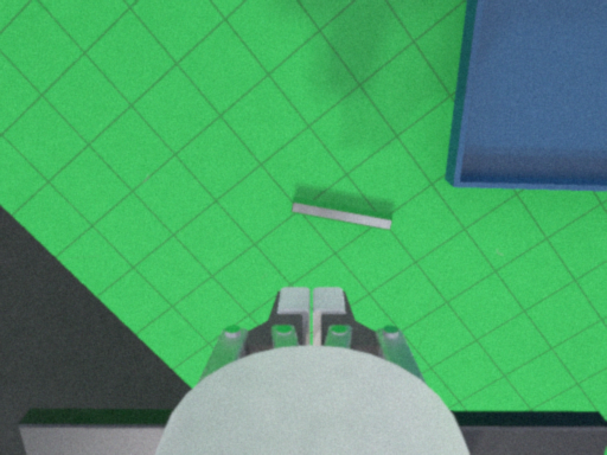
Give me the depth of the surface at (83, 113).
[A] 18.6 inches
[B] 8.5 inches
B
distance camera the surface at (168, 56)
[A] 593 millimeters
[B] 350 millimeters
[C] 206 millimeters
C
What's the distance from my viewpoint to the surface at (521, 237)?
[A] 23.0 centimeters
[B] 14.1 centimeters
A
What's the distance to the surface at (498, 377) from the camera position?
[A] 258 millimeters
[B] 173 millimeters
A
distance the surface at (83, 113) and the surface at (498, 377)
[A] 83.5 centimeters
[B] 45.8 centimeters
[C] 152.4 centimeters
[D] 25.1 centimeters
D
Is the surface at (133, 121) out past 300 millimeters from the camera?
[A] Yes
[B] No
B
